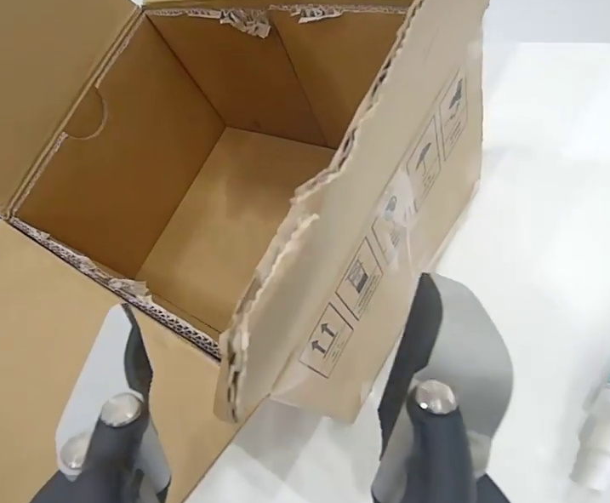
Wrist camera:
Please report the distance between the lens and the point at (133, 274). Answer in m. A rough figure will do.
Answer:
0.45 meters
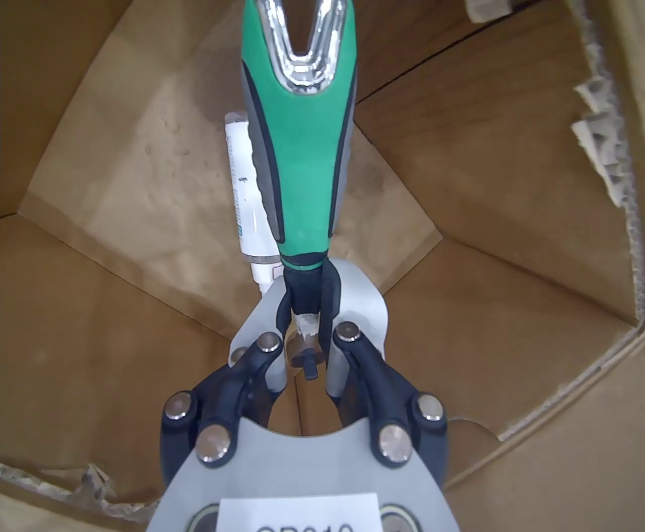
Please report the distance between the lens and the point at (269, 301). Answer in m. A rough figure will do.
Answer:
0.11 meters
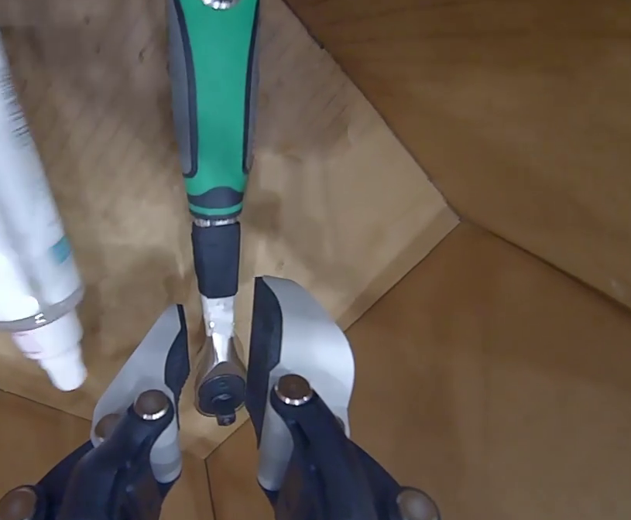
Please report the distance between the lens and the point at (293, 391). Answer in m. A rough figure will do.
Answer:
0.08 meters
